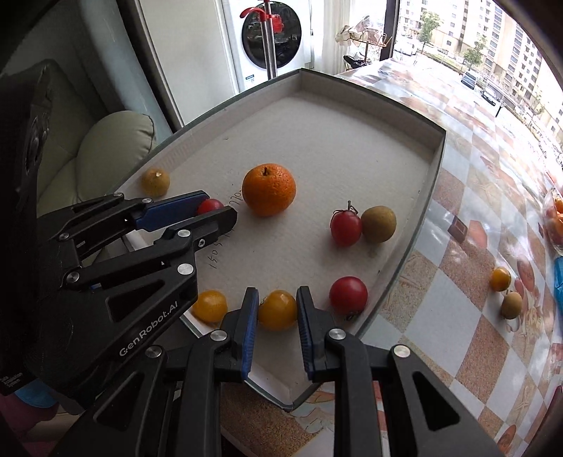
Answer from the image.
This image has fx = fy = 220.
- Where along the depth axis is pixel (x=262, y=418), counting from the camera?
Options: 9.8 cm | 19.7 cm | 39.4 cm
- 9.8 cm
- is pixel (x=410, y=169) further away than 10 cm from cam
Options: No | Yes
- Yes
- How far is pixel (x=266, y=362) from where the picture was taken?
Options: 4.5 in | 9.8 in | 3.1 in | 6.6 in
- 4.5 in
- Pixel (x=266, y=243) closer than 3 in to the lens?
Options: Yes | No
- No
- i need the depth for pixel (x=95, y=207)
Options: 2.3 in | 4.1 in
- 4.1 in
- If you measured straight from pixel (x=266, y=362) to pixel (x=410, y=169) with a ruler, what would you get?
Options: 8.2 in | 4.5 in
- 8.2 in
